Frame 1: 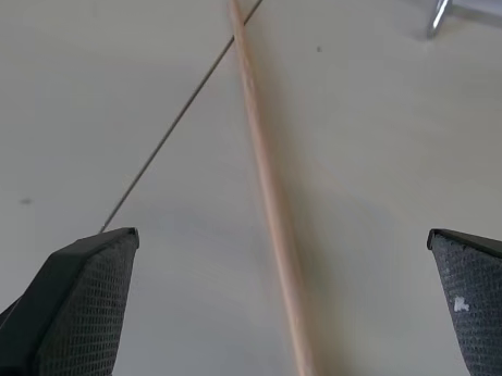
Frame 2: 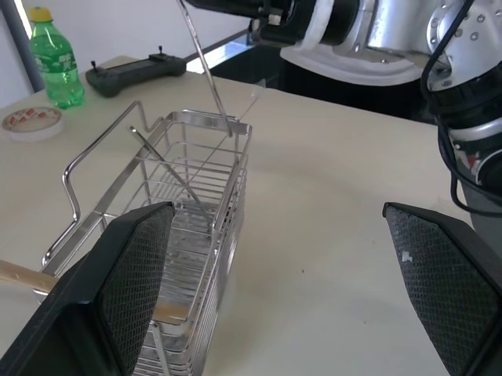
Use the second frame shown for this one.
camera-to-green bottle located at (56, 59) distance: 52.3 cm
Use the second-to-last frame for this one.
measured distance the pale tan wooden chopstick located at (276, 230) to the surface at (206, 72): 7.2 cm
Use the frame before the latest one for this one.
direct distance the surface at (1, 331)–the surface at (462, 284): 8.5 cm
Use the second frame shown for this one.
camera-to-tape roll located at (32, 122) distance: 51.9 cm
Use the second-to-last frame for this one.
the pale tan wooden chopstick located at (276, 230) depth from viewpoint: 14.5 cm
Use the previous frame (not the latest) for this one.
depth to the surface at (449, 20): 16.7 cm
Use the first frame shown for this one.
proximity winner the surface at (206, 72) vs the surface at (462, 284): the surface at (462, 284)
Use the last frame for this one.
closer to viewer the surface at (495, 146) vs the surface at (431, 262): the surface at (431, 262)
